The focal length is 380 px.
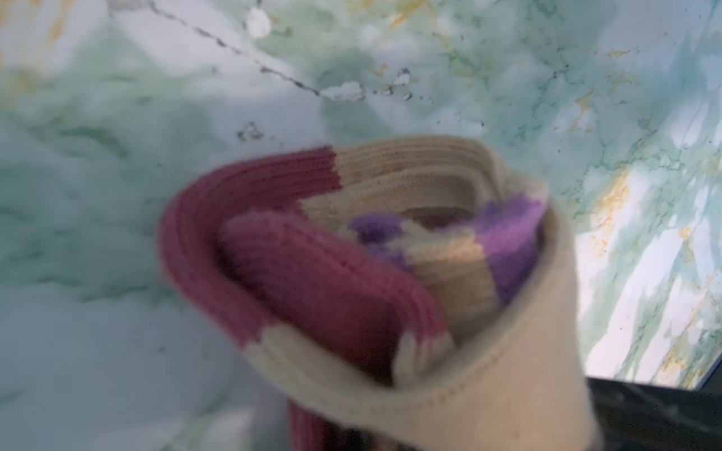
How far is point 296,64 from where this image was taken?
0.266 feet

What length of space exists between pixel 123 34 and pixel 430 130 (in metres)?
0.071

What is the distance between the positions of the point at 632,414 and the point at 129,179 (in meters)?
0.100

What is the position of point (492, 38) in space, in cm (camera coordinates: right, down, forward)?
(3.9, -5.2, 10.9)

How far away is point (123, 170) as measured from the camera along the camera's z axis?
69mm

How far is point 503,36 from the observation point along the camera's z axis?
112 mm

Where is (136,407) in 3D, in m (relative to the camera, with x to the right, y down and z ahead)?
(-0.044, 0.033, 0.077)

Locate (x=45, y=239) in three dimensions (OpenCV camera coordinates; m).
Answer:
(-0.052, 0.002, 0.065)

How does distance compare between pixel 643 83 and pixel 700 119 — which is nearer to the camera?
pixel 643 83

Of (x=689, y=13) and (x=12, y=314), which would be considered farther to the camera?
(x=689, y=13)

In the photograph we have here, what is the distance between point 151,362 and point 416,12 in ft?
0.313

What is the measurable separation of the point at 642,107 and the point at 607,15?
50 millimetres

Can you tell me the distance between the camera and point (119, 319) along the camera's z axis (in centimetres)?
7.3

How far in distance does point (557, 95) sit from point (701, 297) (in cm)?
23.1

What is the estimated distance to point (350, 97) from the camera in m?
0.089

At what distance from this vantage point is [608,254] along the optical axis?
0.558 feet

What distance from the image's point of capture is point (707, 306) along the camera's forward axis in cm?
26.5

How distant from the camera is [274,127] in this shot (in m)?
0.081

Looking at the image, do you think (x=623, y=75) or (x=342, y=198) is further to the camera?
(x=623, y=75)

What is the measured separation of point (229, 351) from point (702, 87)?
0.871ft

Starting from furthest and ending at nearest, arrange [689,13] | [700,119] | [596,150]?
[700,119], [689,13], [596,150]

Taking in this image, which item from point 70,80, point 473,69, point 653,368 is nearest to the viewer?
point 70,80

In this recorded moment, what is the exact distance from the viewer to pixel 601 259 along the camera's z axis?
0.549ft
